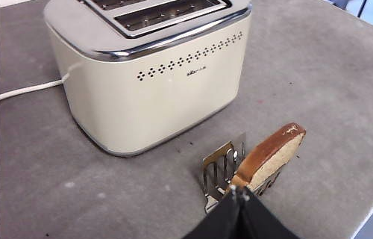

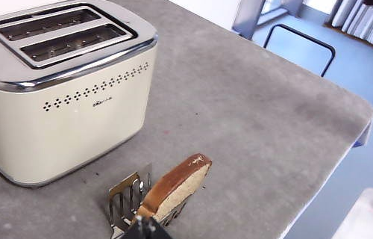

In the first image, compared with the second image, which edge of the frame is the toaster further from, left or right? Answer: left
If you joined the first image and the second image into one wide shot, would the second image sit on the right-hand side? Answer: yes
